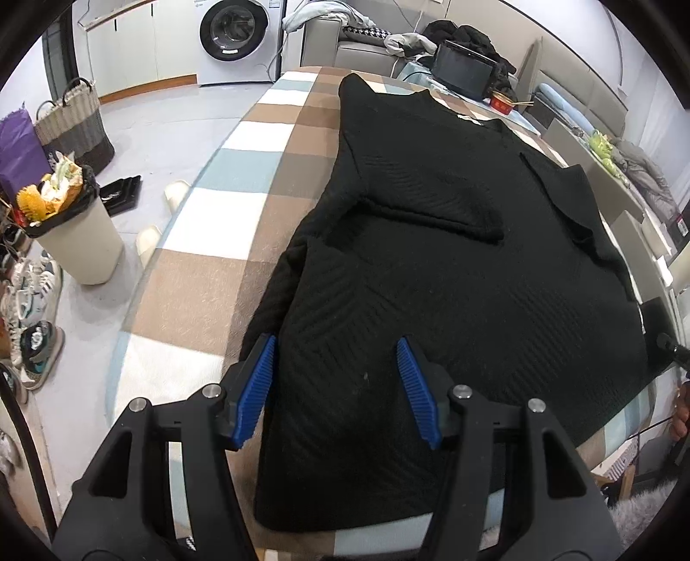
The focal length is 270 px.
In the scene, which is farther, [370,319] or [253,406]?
[370,319]

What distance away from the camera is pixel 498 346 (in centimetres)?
14.2

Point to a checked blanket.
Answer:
(224, 268)

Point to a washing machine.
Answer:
[237,39]

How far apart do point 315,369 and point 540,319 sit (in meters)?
0.170

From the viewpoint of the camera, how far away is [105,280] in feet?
2.004

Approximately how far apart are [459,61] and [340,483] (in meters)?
1.256

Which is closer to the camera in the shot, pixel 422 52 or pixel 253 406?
pixel 253 406

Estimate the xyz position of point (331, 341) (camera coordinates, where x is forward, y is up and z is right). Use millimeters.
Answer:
(126, -32, -2)

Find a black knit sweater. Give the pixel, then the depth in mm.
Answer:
[453, 268], 177 mm

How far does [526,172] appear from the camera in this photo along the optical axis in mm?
313

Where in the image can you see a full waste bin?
(82, 233)

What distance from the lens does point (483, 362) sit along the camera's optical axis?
135mm

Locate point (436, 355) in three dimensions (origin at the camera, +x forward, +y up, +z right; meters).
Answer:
(0.135, -0.044, 0.055)

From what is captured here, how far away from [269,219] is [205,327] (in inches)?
3.74

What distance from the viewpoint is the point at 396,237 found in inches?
7.31

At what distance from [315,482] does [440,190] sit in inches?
9.31

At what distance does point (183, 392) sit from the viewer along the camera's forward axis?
0.124 meters

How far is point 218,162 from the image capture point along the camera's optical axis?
0.751 ft

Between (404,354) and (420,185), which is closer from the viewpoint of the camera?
(404,354)

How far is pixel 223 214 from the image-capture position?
0.195 metres
